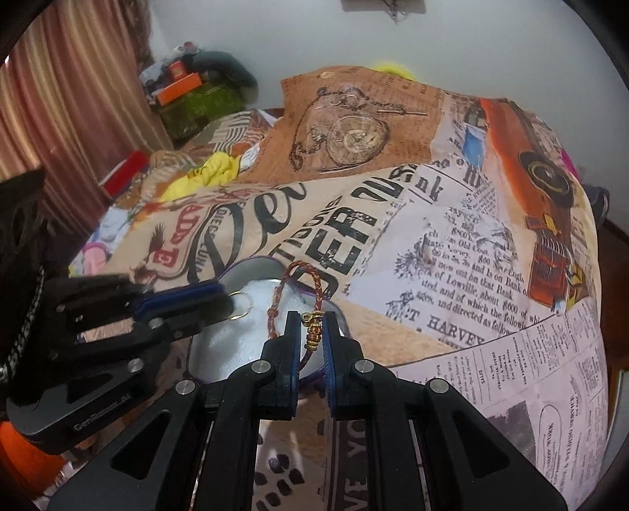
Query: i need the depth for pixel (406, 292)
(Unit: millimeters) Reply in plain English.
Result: Depth: 172 mm.
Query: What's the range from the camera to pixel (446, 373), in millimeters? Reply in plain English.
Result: The depth is 127 mm.
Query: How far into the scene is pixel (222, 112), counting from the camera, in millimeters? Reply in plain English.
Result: Roughly 1302 mm from the viewpoint.
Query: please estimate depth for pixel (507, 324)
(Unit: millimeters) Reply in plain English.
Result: Depth: 133 mm.
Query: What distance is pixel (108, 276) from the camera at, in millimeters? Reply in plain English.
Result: I'd estimate 125 mm.
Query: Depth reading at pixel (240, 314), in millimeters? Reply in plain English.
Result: Around 157 mm.
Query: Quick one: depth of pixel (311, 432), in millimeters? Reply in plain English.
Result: 121 mm or so.
